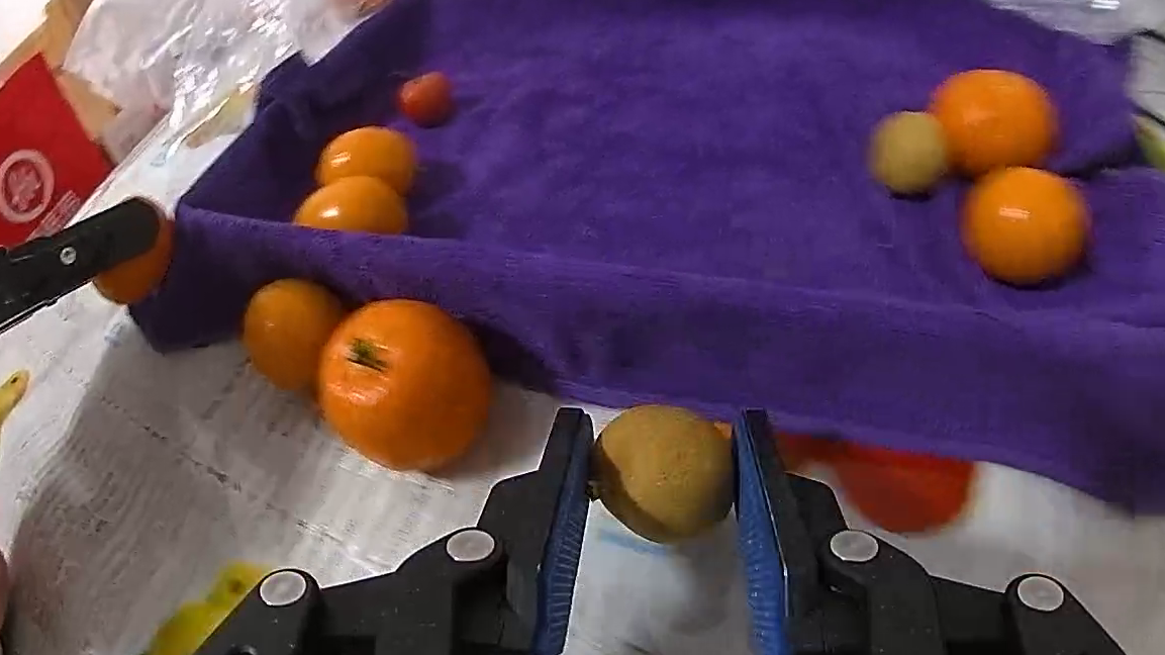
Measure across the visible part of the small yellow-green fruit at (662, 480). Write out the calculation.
Real size ≈ 2.5 cm
Endpoints: (659, 543), (666, 406)
Size in the image = sqrt((666 - 659)^2 + (543 - 406)^2) = 137 px
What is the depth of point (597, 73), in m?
0.260
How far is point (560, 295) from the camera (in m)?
0.134
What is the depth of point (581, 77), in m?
0.259
